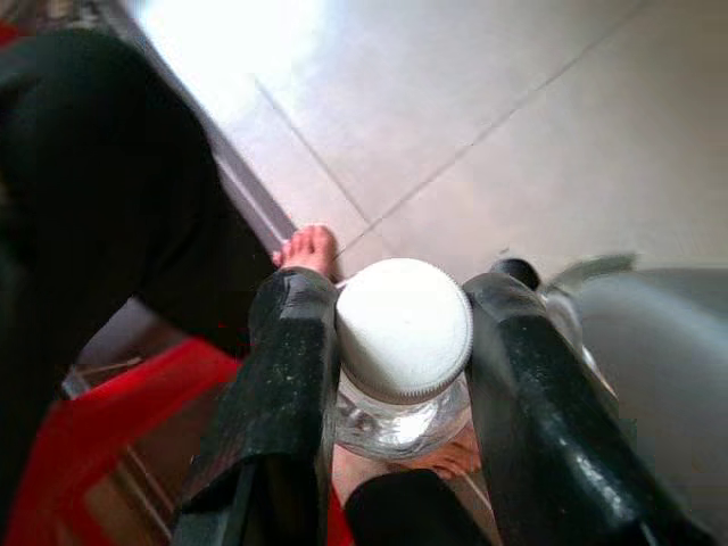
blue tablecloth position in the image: Not in the image.
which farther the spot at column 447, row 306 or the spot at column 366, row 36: The spot at column 366, row 36.
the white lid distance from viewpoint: 85 millimetres.
